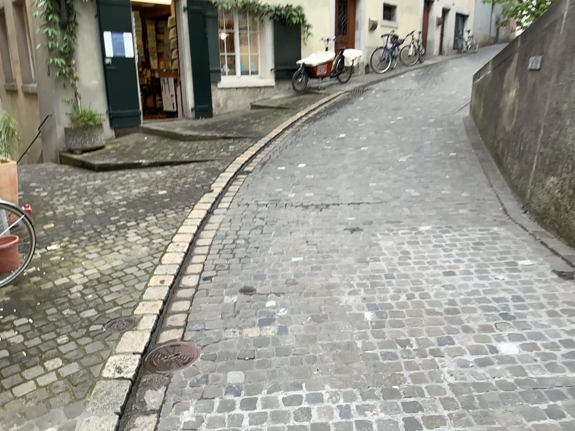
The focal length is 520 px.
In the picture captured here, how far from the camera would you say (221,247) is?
4.32m

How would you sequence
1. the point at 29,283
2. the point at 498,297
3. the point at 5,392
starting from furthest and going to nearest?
the point at 29,283 > the point at 498,297 > the point at 5,392

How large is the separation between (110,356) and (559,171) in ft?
11.5

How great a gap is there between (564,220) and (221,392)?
2.92 meters

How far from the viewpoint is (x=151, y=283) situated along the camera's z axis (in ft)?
11.8

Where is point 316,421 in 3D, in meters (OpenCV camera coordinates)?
(0.13, 0.90, 2.25)

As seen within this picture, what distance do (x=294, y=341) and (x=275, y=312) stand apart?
37cm

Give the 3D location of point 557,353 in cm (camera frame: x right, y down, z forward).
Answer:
(138, 71, 267)

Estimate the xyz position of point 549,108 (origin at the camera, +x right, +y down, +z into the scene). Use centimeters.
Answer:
(213, -87, 423)

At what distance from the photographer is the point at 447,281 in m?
3.51

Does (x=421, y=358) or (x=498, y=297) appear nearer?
(x=421, y=358)

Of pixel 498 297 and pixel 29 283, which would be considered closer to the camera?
pixel 498 297

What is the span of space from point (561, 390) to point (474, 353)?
0.43 meters

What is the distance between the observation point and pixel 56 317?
322 centimetres

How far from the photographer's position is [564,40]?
407 centimetres

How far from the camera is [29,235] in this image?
15.3 feet

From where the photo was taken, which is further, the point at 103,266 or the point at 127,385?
the point at 103,266

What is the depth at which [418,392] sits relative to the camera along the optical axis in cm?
242

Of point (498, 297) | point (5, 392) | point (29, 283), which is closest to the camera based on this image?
point (5, 392)

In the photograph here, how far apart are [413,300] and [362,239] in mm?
1111

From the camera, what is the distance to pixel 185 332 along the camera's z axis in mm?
3060

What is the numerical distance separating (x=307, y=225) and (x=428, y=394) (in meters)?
2.49

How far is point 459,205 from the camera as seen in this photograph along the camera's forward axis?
5009 mm
